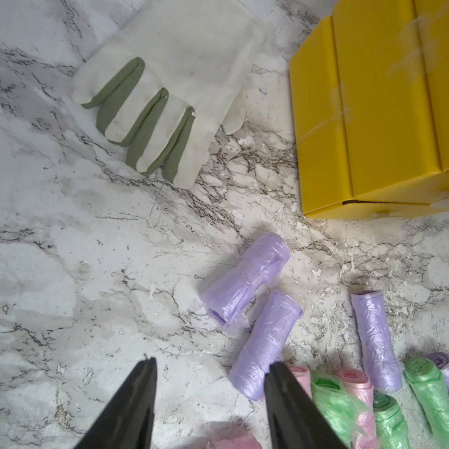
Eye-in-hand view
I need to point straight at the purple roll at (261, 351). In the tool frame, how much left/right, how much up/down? right 5 centimeters / down 12 centimeters
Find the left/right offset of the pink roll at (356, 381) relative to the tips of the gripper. right 16 centimeters
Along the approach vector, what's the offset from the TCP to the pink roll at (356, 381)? 11 centimeters
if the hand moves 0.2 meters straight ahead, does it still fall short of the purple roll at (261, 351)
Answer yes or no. no
